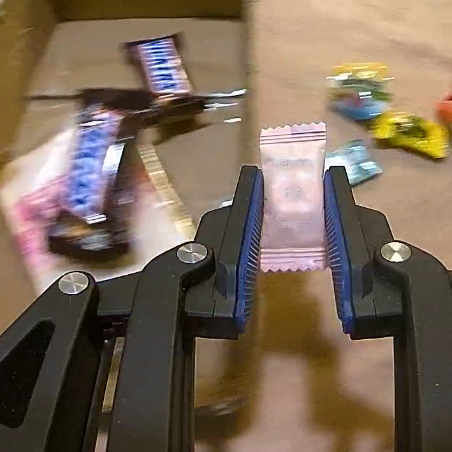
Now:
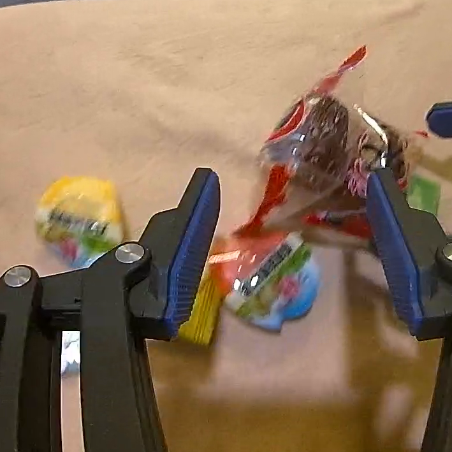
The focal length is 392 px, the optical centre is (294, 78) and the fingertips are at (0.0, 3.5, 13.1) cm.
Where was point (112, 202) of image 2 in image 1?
[387, 76]
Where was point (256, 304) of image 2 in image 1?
out of view
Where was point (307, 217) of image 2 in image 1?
out of view
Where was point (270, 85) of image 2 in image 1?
[450, 25]
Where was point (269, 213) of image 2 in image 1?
out of view
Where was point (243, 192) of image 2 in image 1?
[446, 79]
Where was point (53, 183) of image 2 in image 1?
[337, 67]
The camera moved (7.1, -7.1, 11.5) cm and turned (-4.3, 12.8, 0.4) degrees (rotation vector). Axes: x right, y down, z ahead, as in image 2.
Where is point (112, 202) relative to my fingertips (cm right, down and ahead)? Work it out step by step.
Same point in image 1: (387, 76)
Lens distortion: too large to triangulate
Depth by eye ~ 13.5 cm
Right of the camera ~ -7.0 cm
Down from the camera ~ 4.8 cm
Offset = (right, down, depth) - fingertips = (-7.0, 4.8, 13.5) - (0.0, 3.5, 13.1) = (-7.0, 1.3, 0.4) cm
Would closing now pinch that exact spot? no
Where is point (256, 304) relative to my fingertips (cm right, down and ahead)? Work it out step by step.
Same point in image 1: out of view, so can't triangulate
Depth by eye ~ 12.8 cm
Right of the camera ~ -1.4 cm
Down from the camera ~ 8.4 cm
Offset = (right, down, depth) - fingertips = (-1.4, 8.4, 12.8) - (0.0, 3.5, 13.1) = (-1.4, 4.9, -0.3) cm
Would closing now pinch that exact spot? no
